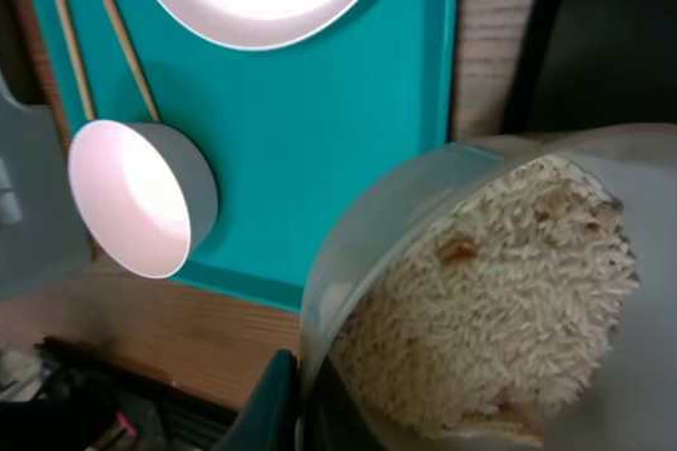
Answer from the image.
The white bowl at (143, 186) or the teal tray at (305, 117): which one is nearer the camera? The teal tray is the nearer one.
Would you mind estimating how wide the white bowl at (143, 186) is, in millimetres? That'd be about 116 millimetres.
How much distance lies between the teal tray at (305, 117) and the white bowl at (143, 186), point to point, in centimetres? I get 15.4 centimetres.
